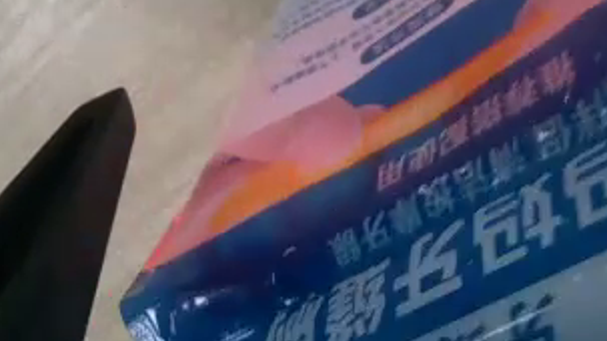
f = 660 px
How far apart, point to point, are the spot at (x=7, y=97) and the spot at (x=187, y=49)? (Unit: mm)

79 millimeters

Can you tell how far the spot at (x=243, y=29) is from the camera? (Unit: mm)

235 millimeters

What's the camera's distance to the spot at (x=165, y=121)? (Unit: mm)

256 millimeters

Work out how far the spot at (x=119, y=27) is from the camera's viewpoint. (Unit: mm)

242 millimeters

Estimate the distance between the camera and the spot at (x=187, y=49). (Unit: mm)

242 millimeters

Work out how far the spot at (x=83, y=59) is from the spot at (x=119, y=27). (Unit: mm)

20 millimeters

